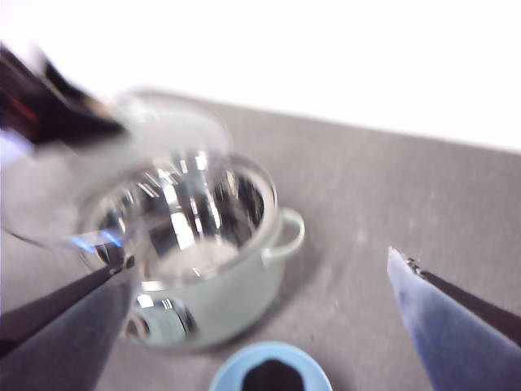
[request] how much distance between gripper fingers and the steamer located at [204, 245]
[reply] 430 mm
[request] In the image seen by the wrist camera, must the arm shift upward or downward to aim at the plate located at [231, 371]?
[reply] down
[request] Operator check: the plate located at [231, 371] left or right of TCP?
[reply] left
[request] How far must I push the gripper forward so the fingertips line up with the plate located at [231, 371]?
[reply] 167 mm
